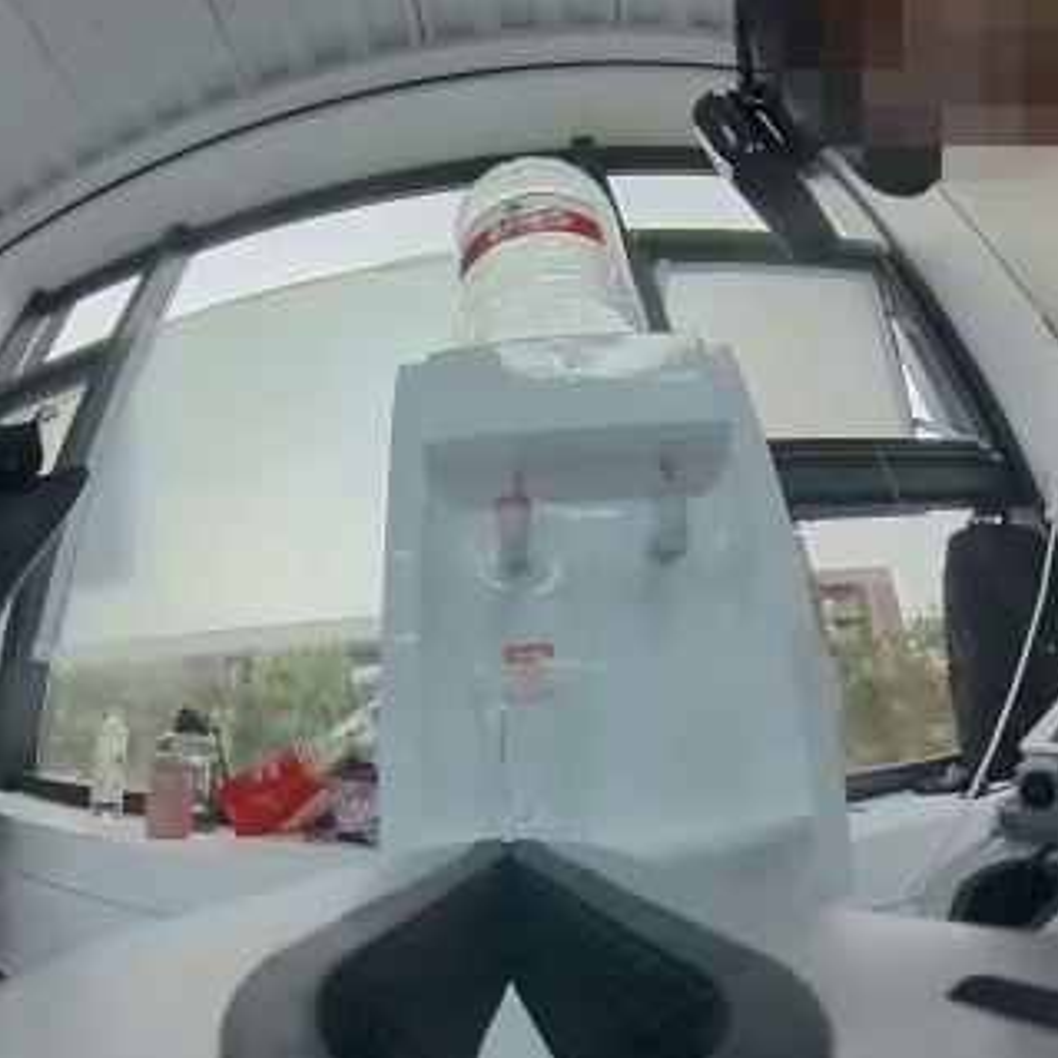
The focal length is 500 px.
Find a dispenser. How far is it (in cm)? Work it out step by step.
Location: (601, 648)
Endpoints: (383, 621), (814, 621)
Apparent span = 814 - 383 = 431 px
True span ~ 29.6 cm
Depth = focal length * true span / apparent span = 500 * 29.6 / 431 = 34.3 cm
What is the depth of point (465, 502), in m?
0.388
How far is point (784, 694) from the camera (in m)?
0.302
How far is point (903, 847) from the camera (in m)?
0.466
